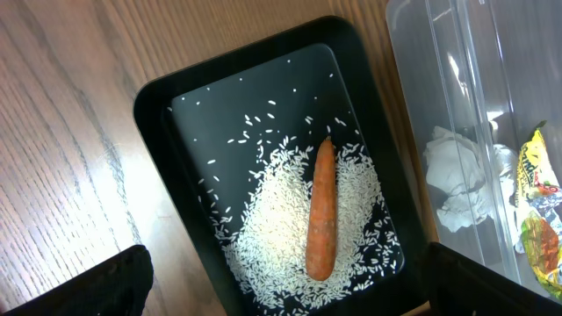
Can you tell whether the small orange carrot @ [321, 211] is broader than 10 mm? Yes
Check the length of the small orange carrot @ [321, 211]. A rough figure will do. Approximately 133 mm
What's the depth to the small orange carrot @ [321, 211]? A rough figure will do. Approximately 256 mm
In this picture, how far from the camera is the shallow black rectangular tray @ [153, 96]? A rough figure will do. Approximately 228 mm
